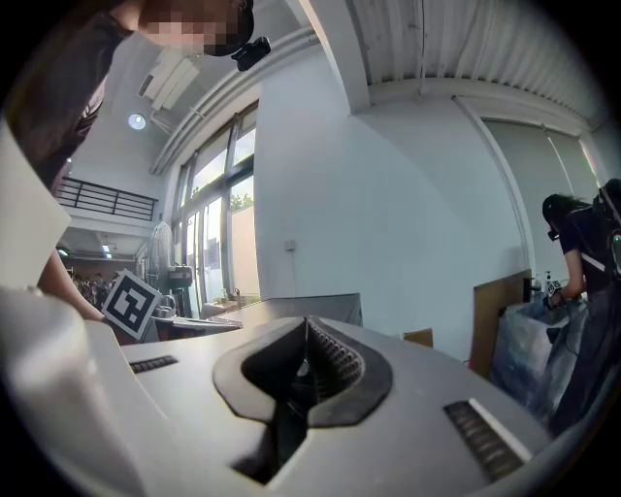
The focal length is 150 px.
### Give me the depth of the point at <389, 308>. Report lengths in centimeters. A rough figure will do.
92 centimeters

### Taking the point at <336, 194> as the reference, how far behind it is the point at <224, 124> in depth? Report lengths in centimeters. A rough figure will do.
151 centimeters

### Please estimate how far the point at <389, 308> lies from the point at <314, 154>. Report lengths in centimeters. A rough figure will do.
142 centimeters

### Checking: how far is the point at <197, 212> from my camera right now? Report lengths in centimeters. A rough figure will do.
252 centimeters

